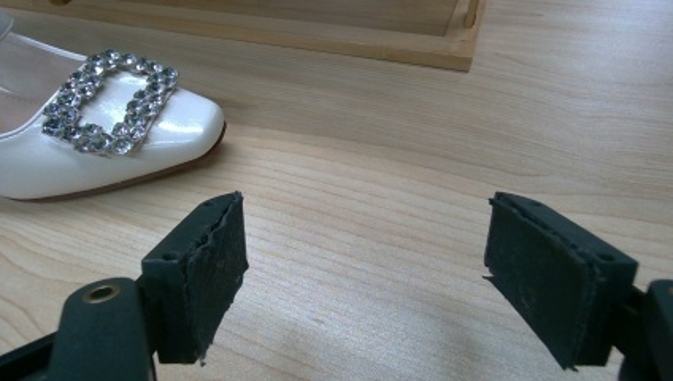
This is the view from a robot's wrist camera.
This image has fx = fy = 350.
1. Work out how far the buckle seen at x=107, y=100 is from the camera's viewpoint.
Approx. 15.2 centimetres
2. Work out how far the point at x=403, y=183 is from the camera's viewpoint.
Approx. 16.0 centimetres
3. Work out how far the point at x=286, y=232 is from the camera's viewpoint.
Approx. 14.9 centimetres
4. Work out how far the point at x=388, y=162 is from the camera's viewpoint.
Approx. 16.8 centimetres
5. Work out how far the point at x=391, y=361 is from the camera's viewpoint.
Approx. 11.4 centimetres
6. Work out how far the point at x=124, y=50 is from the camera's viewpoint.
Approx. 26.2 centimetres
